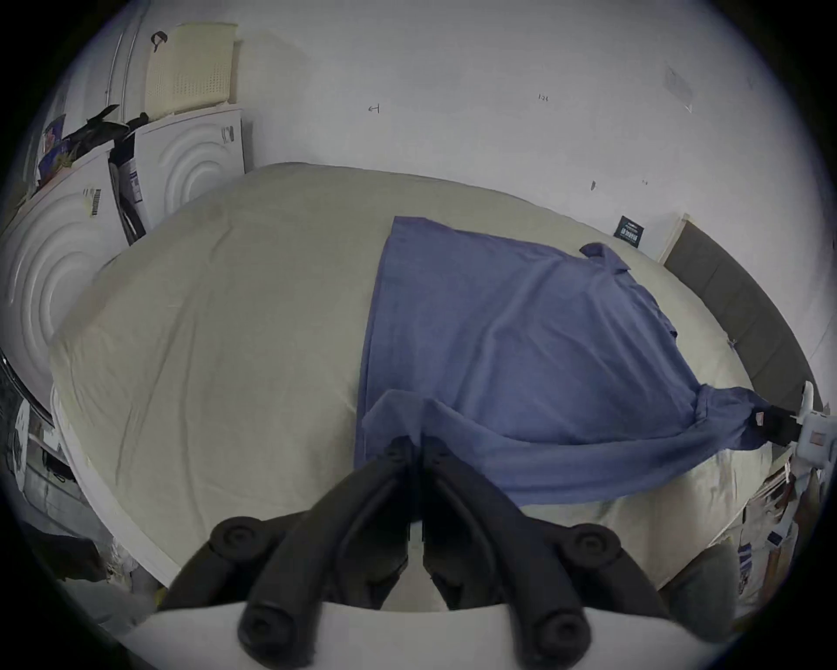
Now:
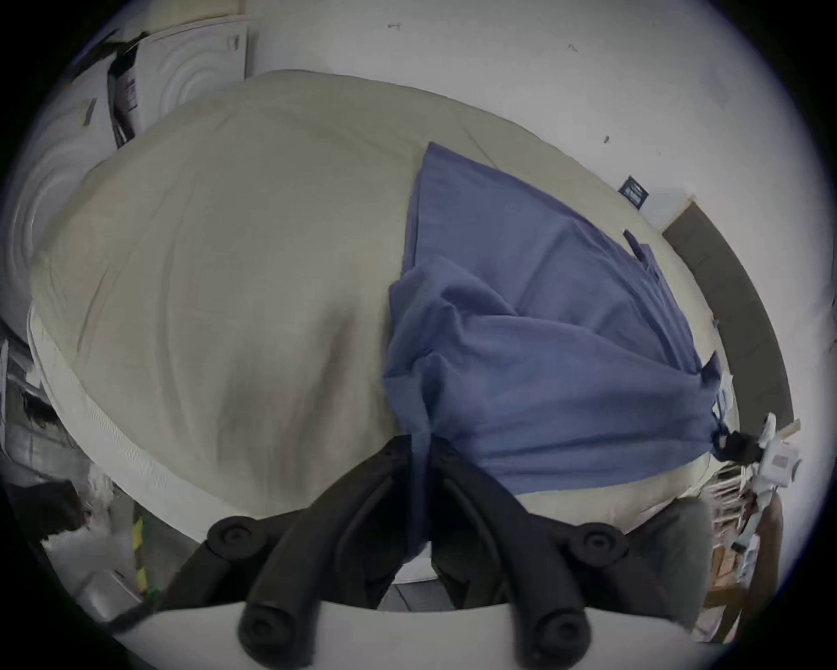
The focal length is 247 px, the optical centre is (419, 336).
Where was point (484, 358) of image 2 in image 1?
hidden
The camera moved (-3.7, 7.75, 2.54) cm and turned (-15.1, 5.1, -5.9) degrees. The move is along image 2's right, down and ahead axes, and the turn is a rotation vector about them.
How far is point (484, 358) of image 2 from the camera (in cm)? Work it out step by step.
Same point in image 1: hidden, so can't triangulate
Estimated depth ≈ 15.1 cm
